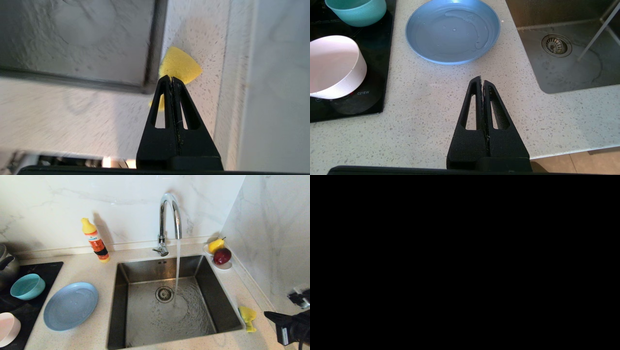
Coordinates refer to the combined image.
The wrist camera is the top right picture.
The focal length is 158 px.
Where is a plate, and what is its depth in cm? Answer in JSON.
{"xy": [453, 31], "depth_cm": 37.0}
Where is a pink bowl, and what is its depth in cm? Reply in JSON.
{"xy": [334, 65], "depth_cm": 32.4}
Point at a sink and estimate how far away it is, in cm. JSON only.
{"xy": [564, 67], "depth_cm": 57.9}
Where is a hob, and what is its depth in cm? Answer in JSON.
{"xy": [345, 107], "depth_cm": 29.4}
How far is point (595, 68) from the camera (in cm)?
57.2
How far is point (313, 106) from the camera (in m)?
0.30
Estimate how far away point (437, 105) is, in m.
0.29
